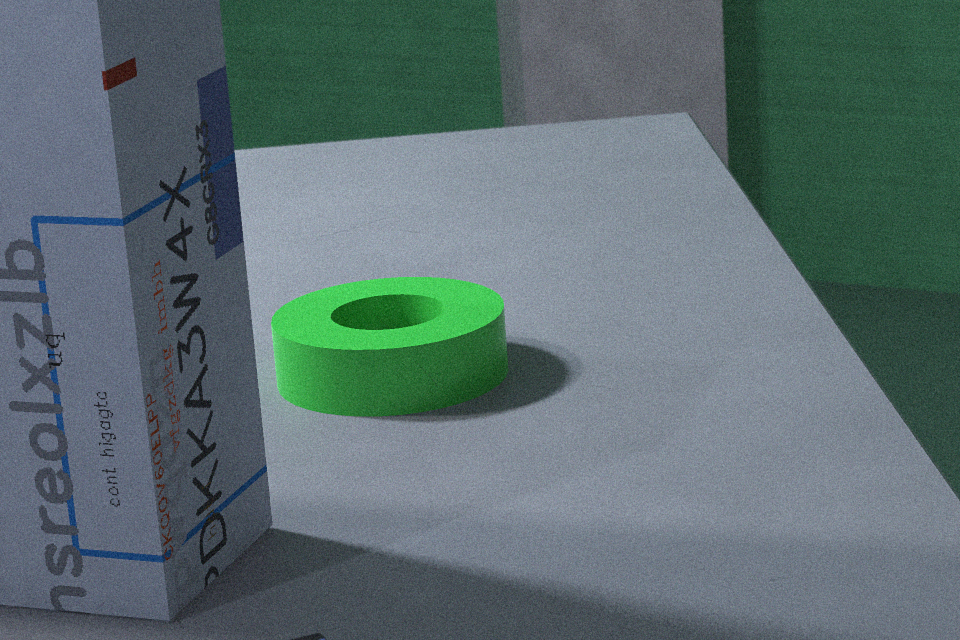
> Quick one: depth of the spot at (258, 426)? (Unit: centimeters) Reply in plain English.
Seen from the camera, the spot at (258, 426) lies at a depth of 57.9 centimeters.
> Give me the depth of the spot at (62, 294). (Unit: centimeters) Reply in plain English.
The distance from the camera to the spot at (62, 294) is 52.3 centimeters.
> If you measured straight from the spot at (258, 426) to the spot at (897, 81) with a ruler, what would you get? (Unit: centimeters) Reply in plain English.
The spot at (897, 81) lies at a distance from the spot at (258, 426) of about 268.1 centimeters.
